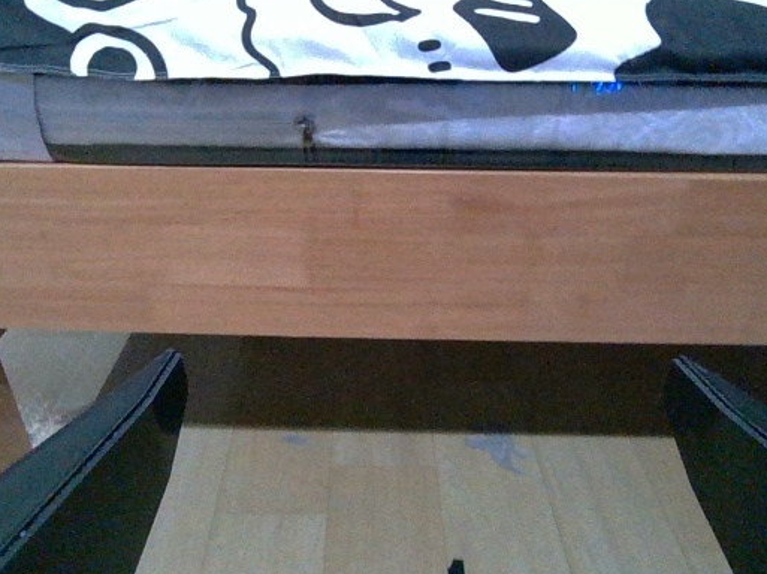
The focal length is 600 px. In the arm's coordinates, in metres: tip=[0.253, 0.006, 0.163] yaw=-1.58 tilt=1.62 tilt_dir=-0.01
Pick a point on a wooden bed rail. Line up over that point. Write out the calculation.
Wooden bed rail: at (370, 251)
Where the gripper would land: below the picture
Error right in the picture: about -0.003 m
Error up in the picture: about 0.325 m
Picture right, in the arm's axes = (cos(yaw), sin(yaw)) = (cos(-1.58), sin(-1.58)) = (-0.009, -1.000)
Picture up, in the arm's axes = (-sin(yaw), cos(yaw)) = (1.000, -0.009)
Move = error right * picture right + error up * picture up = -0.003 * (-0.009, -1.000) + 0.325 * (1.000, -0.009) = (0.325, 0.000) m
New position = tip + move = (0.253, 0.006) + (0.325, 0.000) = (0.578, 0.006) m
Distance to move = sqrt(0.325^2 + 0.000^2) = 0.325 m
Lined up before moving (within 0.02 m)? 0.325 >= 0.02, so no
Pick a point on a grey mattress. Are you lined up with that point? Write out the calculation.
Grey mattress: at (489, 126)
Where the gripper would land: below the picture
Error right in the picture: about 0.075 m
Error up in the picture: about 0.322 m
Picture right, in the arm's axes = (cos(yaw), sin(yaw)) = (cos(-1.58), sin(-1.58)) = (-0.009, -1.000)
Picture up, in the arm's axes = (-sin(yaw), cos(yaw)) = (1.000, -0.009)
Move = error right * picture right + error up * picture up = 0.075 * (-0.009, -1.000) + 0.322 * (1.000, -0.009) = (0.321, -0.078) m
New position = tip + move = (0.253, 0.006) + (0.321, -0.078) = (0.574, -0.072) m
Distance to move = sqrt(0.321^2 + (-0.078)^2) = 0.330 m
Lined up (within 0.02 m)? 0.330 >= 0.02, so no
